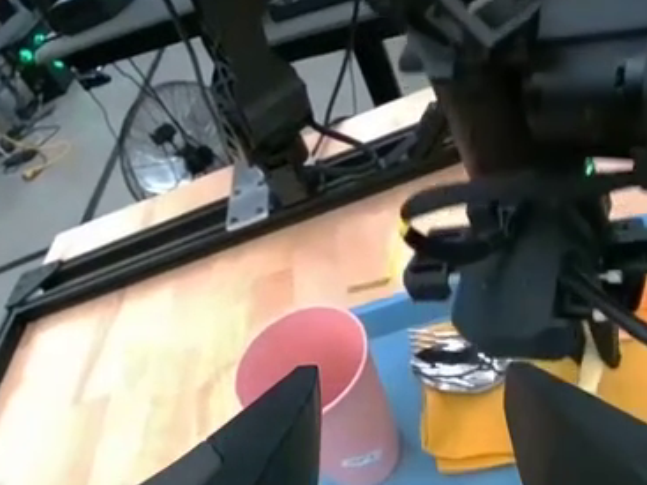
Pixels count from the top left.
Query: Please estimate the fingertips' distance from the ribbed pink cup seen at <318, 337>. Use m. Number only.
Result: 0.243
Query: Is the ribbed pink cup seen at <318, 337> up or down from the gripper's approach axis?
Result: down
